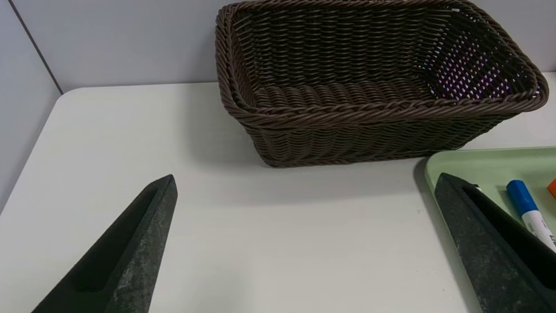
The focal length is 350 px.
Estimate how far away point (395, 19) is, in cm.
41.1
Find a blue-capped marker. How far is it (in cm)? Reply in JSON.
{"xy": [518, 193], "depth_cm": 33.9}
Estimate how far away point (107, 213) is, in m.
0.340
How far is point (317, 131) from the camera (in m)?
0.310
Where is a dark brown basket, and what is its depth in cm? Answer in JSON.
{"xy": [362, 80], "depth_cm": 45.8}
